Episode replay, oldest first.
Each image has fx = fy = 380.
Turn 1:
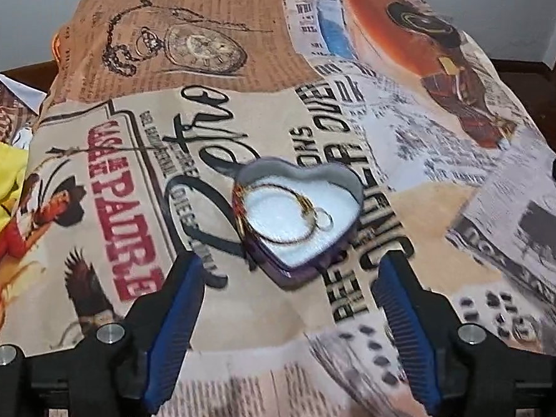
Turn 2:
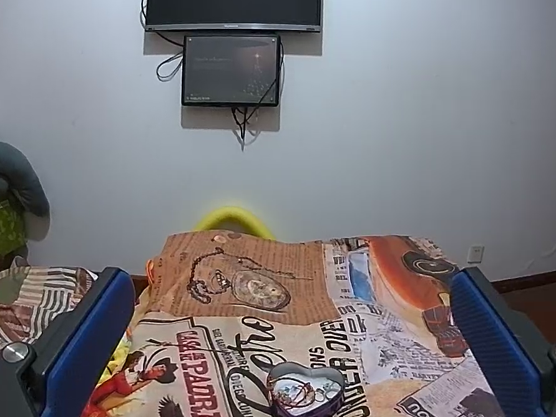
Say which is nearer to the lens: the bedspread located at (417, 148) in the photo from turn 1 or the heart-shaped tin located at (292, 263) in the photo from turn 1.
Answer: The heart-shaped tin
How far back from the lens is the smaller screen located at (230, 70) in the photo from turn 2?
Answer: 1487mm
